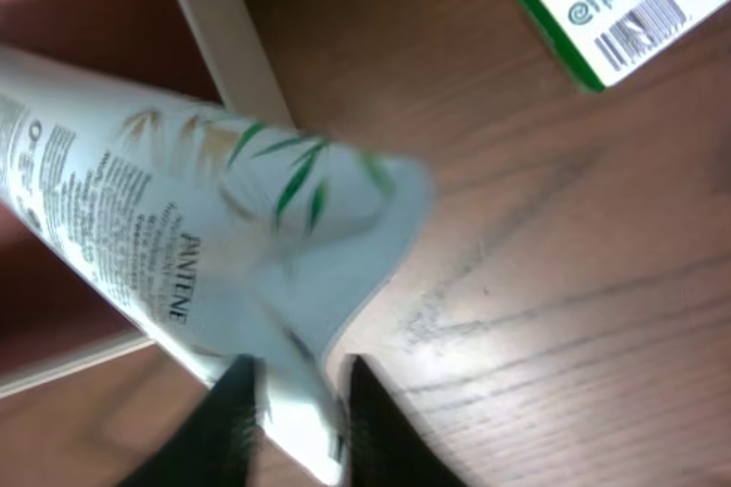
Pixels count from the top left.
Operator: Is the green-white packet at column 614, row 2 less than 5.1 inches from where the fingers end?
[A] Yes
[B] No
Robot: B
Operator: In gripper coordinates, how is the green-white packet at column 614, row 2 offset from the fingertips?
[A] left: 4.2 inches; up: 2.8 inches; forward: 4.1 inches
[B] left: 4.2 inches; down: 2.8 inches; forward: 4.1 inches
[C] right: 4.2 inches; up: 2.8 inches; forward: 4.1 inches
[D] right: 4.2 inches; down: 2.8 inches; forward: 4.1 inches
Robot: C
